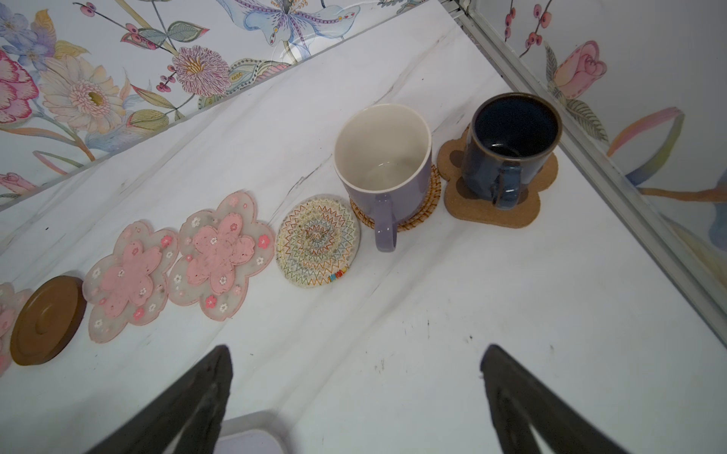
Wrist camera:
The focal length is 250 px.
Which of pixel (x=123, y=408) and pixel (x=224, y=137) is the camera farther from? Tell me briefly.
That's pixel (x=224, y=137).
How much distance lies between pixel (x=55, y=73) and pixel (x=224, y=137), point to point? Tell me briefly.
Straight line: 27 centimetres.
What distance separates pixel (x=625, y=258) from the camera? Tell me briefly.
22 centimetres or so.
